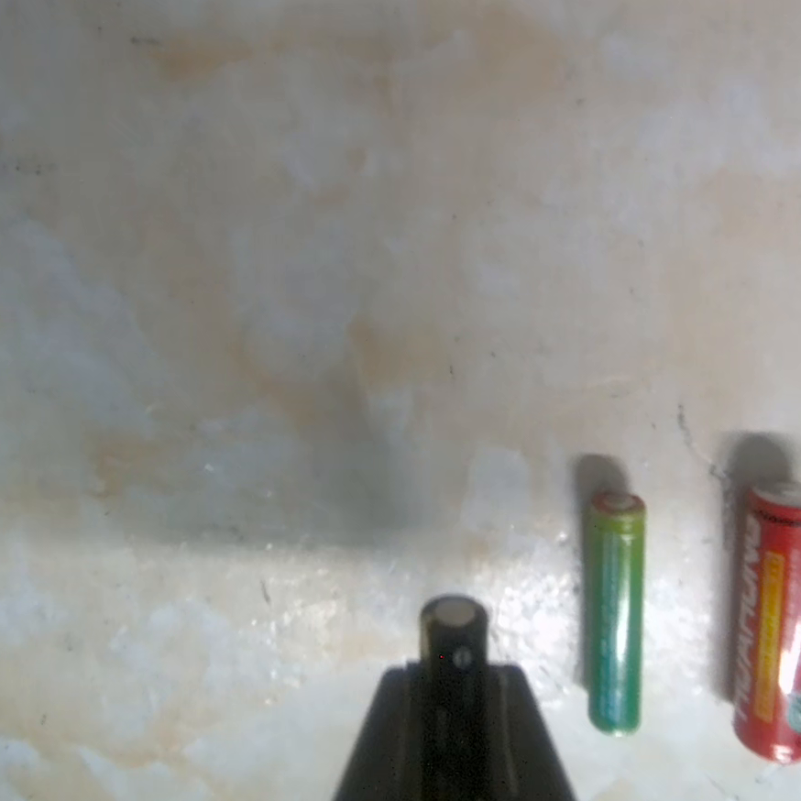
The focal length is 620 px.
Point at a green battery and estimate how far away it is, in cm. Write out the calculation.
Location: (615, 510)
Endpoints: (611, 732), (617, 493)
Size in pixels = sqrt((617 - 611)^2 + (732 - 493)^2) = 239 px
True size ≈ 4.4 cm
Depth = focal length * true size / size in pixels = 620 * 4.4 / 239 = 11.4 cm
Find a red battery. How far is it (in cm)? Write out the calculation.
Location: (780, 587)
Endpoints: (767, 759), (788, 483)
Size in pixels = sqrt((788 - 767)^2 + (759 - 483)^2) = 277 px
True size ≈ 4.9 cm
Depth = focal length * true size / size in pixels = 620 * 4.9 / 277 = 11.0 cm
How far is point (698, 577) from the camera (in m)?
0.122
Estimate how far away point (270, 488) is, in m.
0.120
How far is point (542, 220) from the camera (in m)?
0.111
